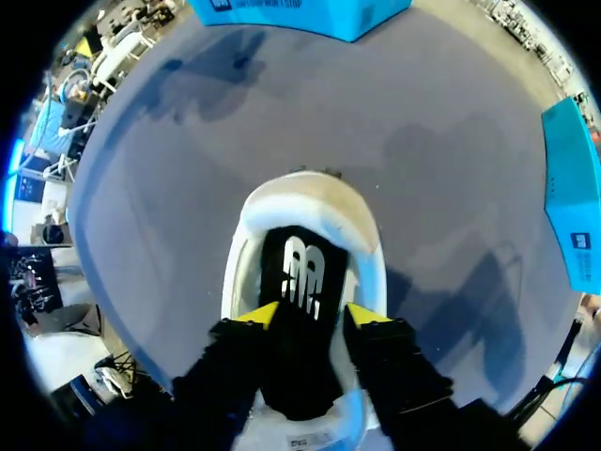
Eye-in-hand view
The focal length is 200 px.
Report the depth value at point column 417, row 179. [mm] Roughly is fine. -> Approx. 170 millimeters.
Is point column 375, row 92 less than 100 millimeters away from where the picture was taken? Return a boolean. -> False
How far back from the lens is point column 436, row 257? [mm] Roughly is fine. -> Approx. 168 millimeters.
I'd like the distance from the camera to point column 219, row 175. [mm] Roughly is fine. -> Approx. 183 millimeters.
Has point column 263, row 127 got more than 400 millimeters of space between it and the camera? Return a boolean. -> False
